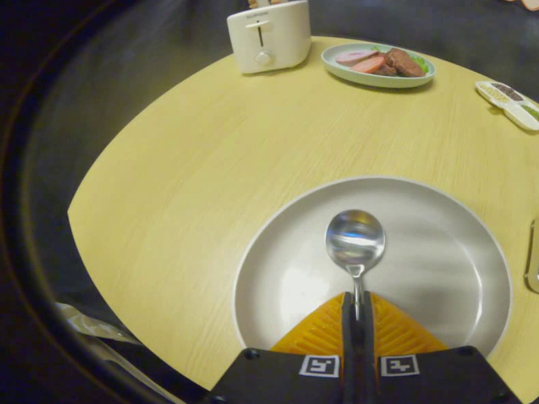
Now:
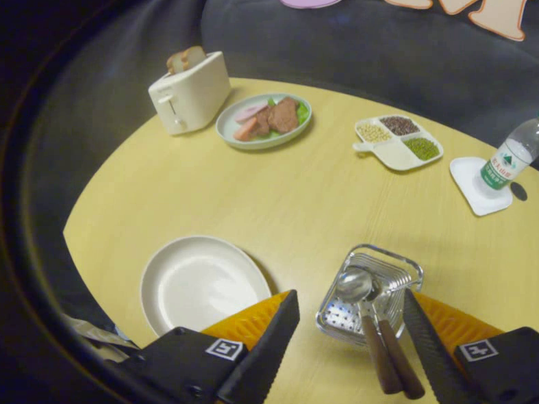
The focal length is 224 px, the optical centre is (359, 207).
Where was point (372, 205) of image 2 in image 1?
[525, 157]
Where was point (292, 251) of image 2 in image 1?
[480, 199]
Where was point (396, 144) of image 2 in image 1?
[517, 107]
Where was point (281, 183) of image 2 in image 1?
[436, 124]
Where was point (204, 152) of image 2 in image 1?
[308, 87]
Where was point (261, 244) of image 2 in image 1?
[442, 189]
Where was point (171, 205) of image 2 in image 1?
[271, 143]
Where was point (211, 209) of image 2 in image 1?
[350, 146]
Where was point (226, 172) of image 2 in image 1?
[355, 107]
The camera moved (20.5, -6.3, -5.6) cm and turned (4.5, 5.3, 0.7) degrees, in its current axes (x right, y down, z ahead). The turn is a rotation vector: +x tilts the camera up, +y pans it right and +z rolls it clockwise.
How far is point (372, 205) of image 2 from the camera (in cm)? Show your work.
In image 1: (525, 157)
Lens distortion: too large to triangulate
Estimated depth ≈ 35.1 cm
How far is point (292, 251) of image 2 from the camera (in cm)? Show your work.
In image 1: (480, 199)
Lens distortion: too large to triangulate
Estimated depth ≈ 29.2 cm
